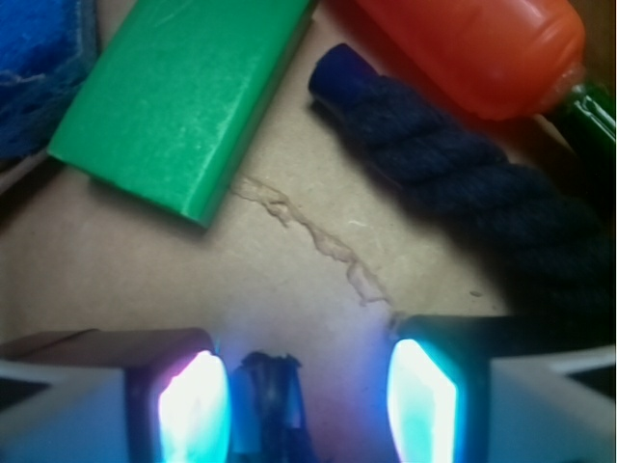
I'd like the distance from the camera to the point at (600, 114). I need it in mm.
53 millimetres
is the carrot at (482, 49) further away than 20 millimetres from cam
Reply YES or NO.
YES
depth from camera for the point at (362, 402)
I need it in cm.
6.3 centimetres
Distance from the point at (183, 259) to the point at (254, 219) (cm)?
1.7 centimetres
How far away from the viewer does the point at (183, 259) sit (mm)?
67 millimetres
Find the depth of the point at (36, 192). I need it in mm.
67 millimetres
